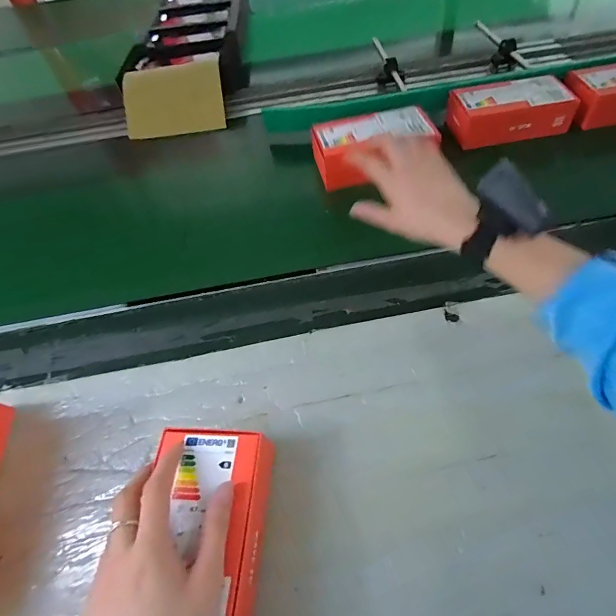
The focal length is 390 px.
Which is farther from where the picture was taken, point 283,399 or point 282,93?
point 282,93

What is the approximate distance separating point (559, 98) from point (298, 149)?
1.417 feet

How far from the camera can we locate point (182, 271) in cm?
90.0

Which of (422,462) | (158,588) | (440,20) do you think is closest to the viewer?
(158,588)

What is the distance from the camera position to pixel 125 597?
278 mm

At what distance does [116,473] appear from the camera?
42.1 centimetres

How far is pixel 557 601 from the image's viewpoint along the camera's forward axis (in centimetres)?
30.9

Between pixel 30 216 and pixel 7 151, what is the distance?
12.3 centimetres

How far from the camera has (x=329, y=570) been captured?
0.356m

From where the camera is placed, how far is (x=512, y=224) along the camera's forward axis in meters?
0.322

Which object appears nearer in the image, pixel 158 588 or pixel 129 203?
pixel 158 588

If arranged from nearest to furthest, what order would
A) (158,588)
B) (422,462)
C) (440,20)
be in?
(158,588) → (422,462) → (440,20)

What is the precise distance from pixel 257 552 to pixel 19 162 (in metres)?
0.750

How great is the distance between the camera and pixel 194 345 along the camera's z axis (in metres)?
0.479

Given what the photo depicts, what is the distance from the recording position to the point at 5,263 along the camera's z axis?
0.708m

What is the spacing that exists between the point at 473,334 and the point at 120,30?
8.165ft

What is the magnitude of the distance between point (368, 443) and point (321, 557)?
0.103 meters

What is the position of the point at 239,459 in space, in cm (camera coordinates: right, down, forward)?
(-5.6, 12.6, 34.8)

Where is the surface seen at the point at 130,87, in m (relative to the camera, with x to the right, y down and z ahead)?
(-0.321, -0.402, 0.714)

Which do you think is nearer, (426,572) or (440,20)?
(426,572)

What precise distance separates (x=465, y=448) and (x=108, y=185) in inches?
30.92

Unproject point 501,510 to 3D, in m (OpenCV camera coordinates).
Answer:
(0.173, 0.179, 0.350)

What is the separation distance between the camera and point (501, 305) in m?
0.425
